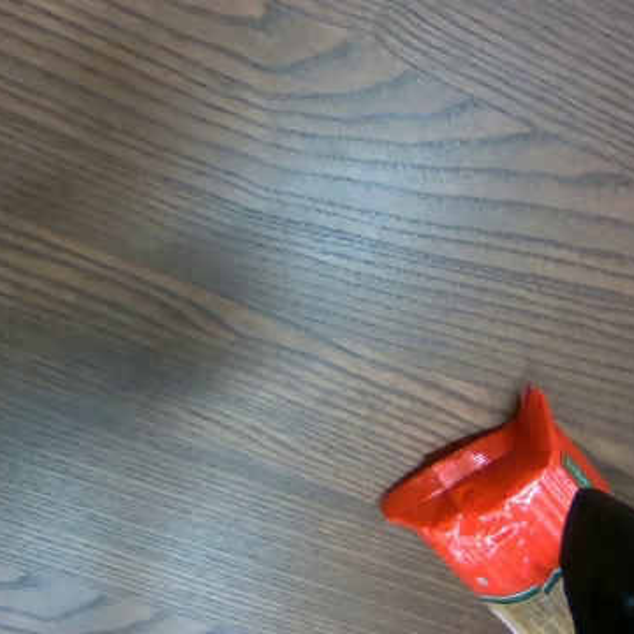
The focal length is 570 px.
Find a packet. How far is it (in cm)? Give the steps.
Pixel: (485, 501)
Opposite edges: (458, 577), (598, 473)
Span in the image = sqrt((598 - 458)**2 + (577 - 473)**2) = 174 px
Physical span ~ 8.5 cm
Distance from the camera = focal length * physical span / span in the image = 570 * 8.5 / 174 = 27.8 cm
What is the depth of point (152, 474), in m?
0.274
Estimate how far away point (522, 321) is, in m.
0.276
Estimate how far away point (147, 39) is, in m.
0.236
